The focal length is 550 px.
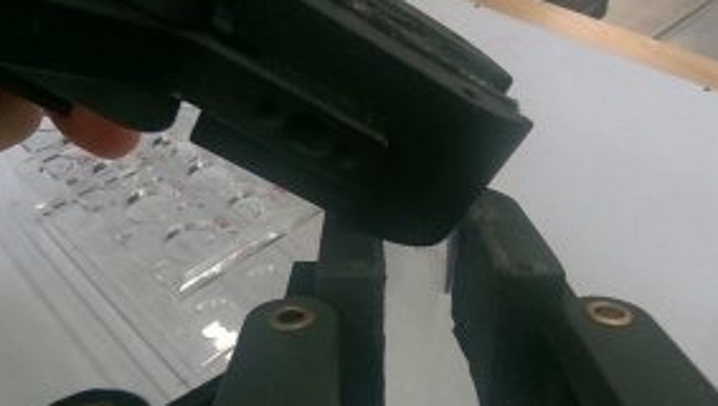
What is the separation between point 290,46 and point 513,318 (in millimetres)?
46

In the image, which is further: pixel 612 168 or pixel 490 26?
pixel 490 26

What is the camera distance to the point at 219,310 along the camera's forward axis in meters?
0.237

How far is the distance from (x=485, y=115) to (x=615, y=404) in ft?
0.120

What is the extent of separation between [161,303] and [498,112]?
0.207 metres

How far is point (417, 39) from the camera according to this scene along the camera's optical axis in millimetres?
81

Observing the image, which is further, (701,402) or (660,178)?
(660,178)

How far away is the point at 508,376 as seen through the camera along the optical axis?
3.05 inches

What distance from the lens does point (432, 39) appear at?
8.9 cm

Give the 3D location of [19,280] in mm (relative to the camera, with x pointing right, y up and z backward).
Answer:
(-152, -35, -250)

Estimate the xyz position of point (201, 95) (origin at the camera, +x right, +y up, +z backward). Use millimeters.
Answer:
(-19, 13, -69)

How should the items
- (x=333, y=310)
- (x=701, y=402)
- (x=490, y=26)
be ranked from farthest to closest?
(x=490, y=26), (x=333, y=310), (x=701, y=402)

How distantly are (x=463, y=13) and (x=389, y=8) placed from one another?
1.378 feet

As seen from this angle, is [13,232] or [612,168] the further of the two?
[612,168]

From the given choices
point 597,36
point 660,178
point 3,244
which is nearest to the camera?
point 3,244

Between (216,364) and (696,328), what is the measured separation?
206 millimetres

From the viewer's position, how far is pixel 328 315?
0.072 meters

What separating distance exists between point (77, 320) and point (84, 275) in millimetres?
26

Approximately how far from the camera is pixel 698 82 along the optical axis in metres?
0.439

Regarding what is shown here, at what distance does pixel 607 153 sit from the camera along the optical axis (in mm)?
331

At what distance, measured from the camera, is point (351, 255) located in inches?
3.22

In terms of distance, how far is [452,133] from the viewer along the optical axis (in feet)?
0.233

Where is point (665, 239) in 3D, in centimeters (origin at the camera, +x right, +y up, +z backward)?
(15.8, -1.9, -27.7)
